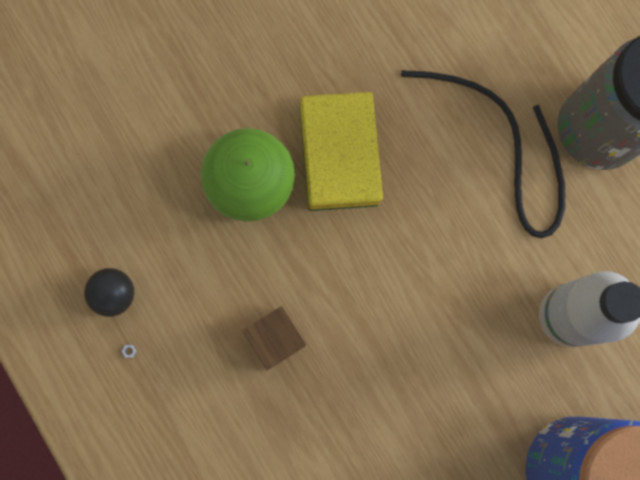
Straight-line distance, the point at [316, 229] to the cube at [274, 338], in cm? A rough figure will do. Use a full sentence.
From the point at [316, 229] to the cube at [274, 338] it is 11 cm.
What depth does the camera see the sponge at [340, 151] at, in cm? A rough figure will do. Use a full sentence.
The camera's distance to the sponge at [340, 151] comes out to 75 cm.
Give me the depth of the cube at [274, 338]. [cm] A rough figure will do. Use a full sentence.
The cube at [274, 338] lies at roughly 71 cm from the camera.
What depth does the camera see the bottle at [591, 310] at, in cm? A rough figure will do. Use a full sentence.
The bottle at [591, 310] lies at roughly 67 cm from the camera.
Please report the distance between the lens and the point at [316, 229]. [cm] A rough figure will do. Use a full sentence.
The z-distance from the camera to the point at [316, 229] is 76 cm.
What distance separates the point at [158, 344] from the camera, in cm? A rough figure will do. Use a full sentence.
The point at [158, 344] sits 74 cm from the camera.
